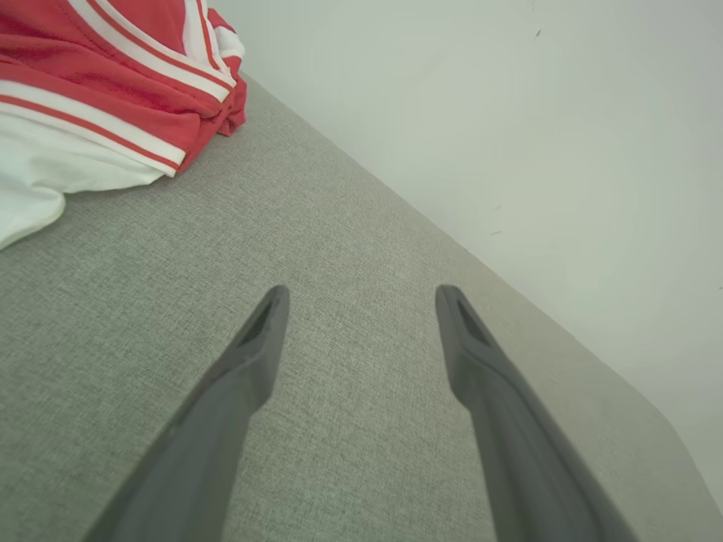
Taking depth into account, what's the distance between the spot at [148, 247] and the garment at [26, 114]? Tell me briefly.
approx 8.0 cm

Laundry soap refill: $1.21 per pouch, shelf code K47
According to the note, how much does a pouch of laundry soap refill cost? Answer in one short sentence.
A pouch costs $1.21.

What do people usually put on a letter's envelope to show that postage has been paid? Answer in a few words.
A postage stamp

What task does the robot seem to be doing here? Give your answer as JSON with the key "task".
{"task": "handling or folding a piece of clothing"}

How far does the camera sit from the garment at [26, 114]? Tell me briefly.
16.3 cm.

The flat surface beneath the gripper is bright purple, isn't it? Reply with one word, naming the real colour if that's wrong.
Grey

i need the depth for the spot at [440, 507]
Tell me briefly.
About 19.8 cm from the camera.

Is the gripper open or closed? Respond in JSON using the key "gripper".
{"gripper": "open"}

